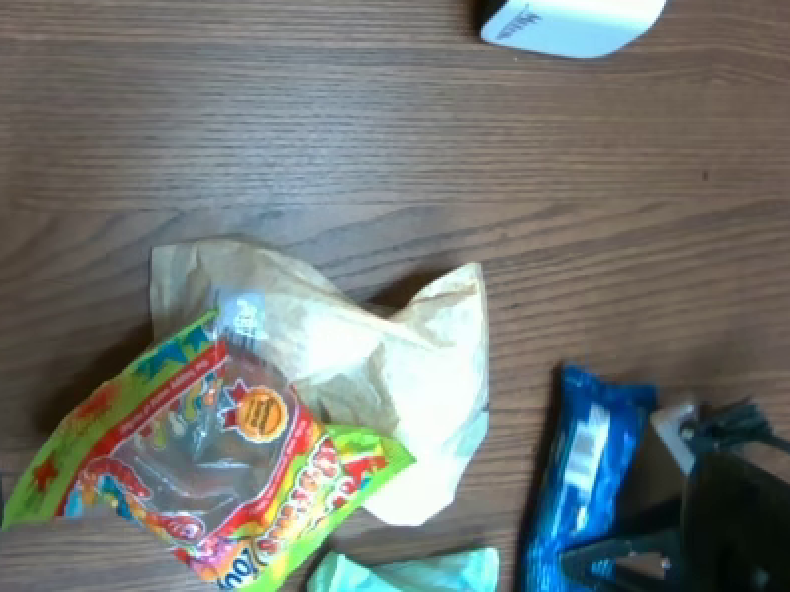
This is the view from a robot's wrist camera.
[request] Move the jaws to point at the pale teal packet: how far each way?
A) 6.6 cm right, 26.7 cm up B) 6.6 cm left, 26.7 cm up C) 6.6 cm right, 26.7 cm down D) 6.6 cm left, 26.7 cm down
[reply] C) 6.6 cm right, 26.7 cm down
